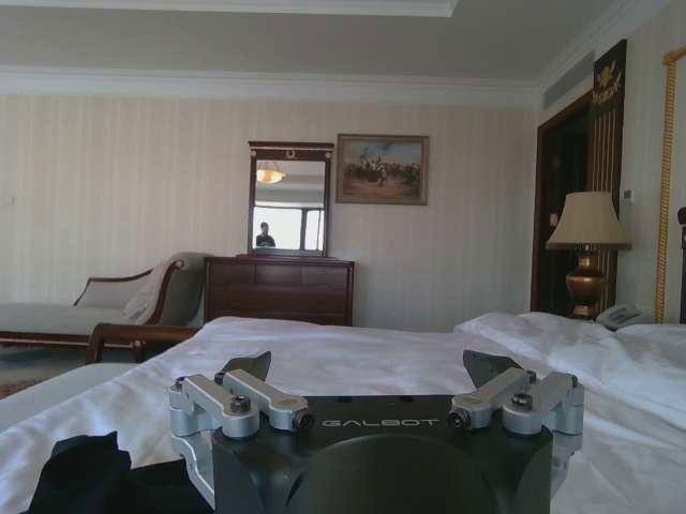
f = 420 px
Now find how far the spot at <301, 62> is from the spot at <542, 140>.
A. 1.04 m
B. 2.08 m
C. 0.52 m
B. 2.08 m
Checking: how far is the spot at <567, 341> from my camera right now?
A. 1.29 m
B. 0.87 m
A. 1.29 m
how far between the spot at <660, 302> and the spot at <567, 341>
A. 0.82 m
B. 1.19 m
B. 1.19 m
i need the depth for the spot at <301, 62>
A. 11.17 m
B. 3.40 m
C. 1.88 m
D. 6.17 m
B. 3.40 m
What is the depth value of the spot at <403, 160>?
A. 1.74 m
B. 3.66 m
B. 3.66 m
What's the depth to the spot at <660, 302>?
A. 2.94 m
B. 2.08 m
B. 2.08 m
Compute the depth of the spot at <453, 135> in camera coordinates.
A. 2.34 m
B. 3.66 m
B. 3.66 m
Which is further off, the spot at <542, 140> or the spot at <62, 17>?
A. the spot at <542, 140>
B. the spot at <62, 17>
A. the spot at <542, 140>
